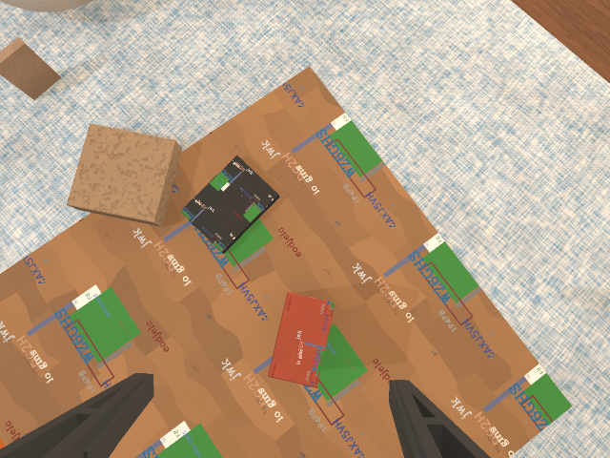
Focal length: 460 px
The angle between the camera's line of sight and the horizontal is 81 degrees.
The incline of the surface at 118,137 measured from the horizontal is 0 degrees.
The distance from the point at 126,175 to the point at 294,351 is 23.0cm.
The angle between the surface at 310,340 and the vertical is 90 degrees.
